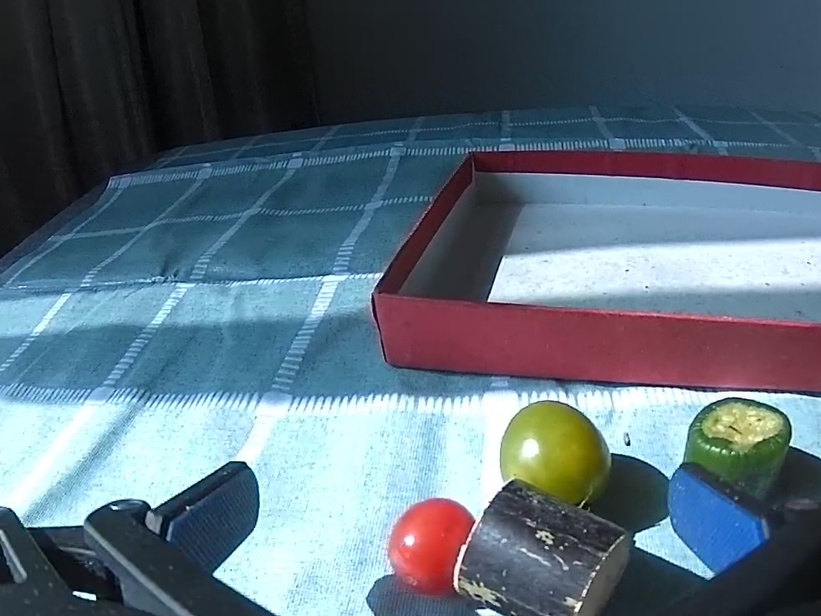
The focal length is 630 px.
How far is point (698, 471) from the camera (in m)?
0.126
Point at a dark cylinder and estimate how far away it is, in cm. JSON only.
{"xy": [543, 560], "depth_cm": 13.5}
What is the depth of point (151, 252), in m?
0.380
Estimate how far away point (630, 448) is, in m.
0.204
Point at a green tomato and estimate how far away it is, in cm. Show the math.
Location: (555, 453)
Edges: (505, 431), (610, 469)
Size in pixels = √((610 - 505)² + (469 - 431)²) = 112 px
Actual size ≈ 3.2 cm
Distance = focal length · actual size / size in pixels = 630 · 3.2 / 112 = 18.0 cm
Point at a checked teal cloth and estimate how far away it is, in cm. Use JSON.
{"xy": [148, 305], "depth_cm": 31.6}
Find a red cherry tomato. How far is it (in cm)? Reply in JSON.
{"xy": [430, 543], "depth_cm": 15.3}
